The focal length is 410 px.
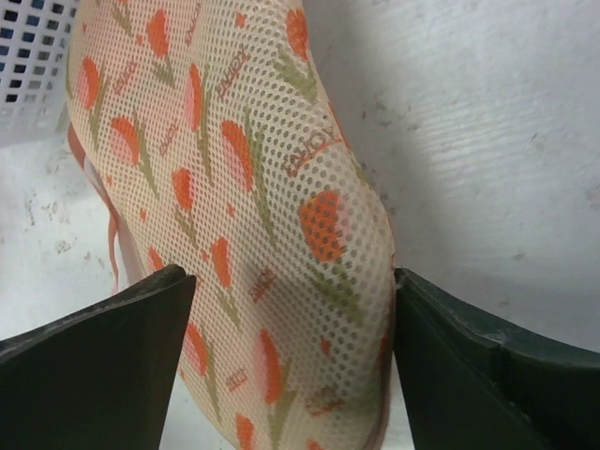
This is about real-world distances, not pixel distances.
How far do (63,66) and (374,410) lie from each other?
0.941ft

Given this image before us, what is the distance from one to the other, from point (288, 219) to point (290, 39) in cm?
6.1

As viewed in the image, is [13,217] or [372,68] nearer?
[372,68]

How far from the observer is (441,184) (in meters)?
0.177

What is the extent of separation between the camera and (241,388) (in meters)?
0.175

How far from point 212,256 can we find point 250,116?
0.208ft

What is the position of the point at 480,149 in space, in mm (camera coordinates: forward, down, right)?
(168, -31, 74)

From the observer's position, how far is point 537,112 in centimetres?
15.7

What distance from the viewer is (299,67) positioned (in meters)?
0.134

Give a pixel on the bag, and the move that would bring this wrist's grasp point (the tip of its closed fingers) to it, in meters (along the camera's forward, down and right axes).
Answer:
[229, 169], offset (0.004, -0.039, -0.022)

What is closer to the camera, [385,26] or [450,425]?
[450,425]

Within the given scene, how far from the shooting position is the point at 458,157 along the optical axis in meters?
0.173

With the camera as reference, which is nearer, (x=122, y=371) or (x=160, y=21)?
(x=122, y=371)

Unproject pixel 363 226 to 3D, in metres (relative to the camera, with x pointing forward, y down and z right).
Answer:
(0.120, 0.000, 0.019)

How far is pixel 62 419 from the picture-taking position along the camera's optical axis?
0.066m

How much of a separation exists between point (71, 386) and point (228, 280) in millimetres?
97

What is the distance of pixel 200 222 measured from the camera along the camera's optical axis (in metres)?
0.176

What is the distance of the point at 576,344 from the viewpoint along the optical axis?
157mm
